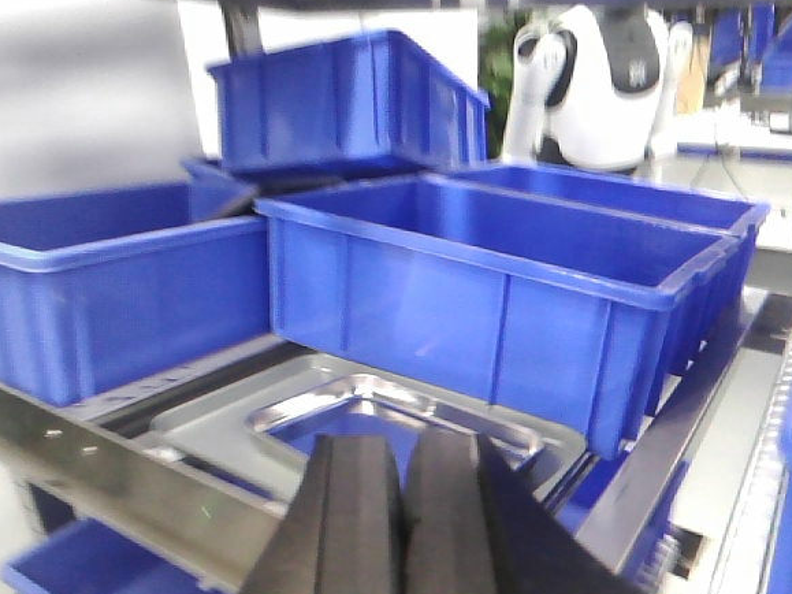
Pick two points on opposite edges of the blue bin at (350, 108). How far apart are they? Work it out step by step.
Actual size ≈ 19.2 cm
Edges: (344, 39), (356, 174)
Apparent size = sqrt((356 - 344)^2 + (174 - 39)^2) = 136 px
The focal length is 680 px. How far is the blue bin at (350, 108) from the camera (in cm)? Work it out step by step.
Depth = focal length * actual size / apparent size = 680 * 19.2 / 136 = 96.0 cm
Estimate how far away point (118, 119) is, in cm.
126.0
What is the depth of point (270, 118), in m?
1.061
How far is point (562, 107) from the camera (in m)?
1.627
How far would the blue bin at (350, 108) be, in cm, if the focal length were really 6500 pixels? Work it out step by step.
Depth = focal length * actual size / apparent size = 6500 * 19.2 / 136 = 917.6 cm
